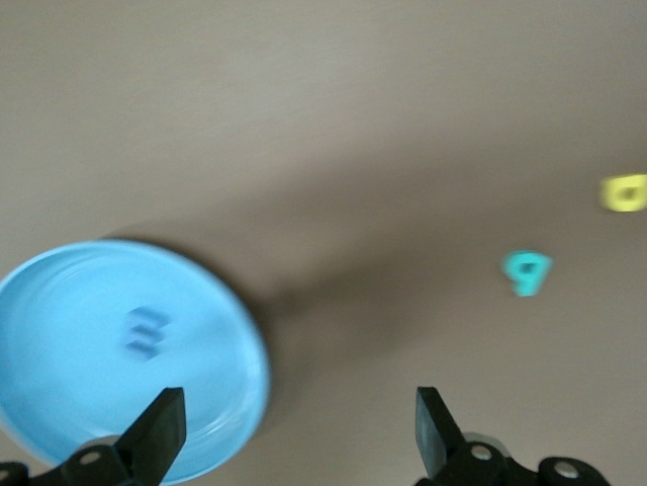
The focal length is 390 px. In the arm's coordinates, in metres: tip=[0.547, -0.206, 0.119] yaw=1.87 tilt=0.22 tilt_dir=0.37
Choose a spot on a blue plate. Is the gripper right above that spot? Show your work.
Blue plate: pixel (60, 385)
Going straight down, the gripper lands at: (309, 281)
Gap right in the image: about -0.189 m
Gap up in the image: about -0.074 m
Image right, in the arm's axes = (cos(yaw), sin(yaw)) = (cos(1.87), sin(1.87)) = (-0.295, 0.956)
Image up, in the arm's axes = (-sin(yaw), cos(yaw)) = (-0.956, -0.295)
Move = gap right * image right + gap up * image up = -0.189 * (-0.295, 0.956) + (-0.074) * (-0.956, -0.295) = (0.126, -0.159) m
New position = tip + move = (0.547, -0.206) + (0.126, -0.159) = (0.673, -0.365) m
Length of the move = sqrt(0.126^2 + (-0.159)^2) = 0.203 m
Lined up (within 0.02 m)? 0.203 >= 0.02, so no
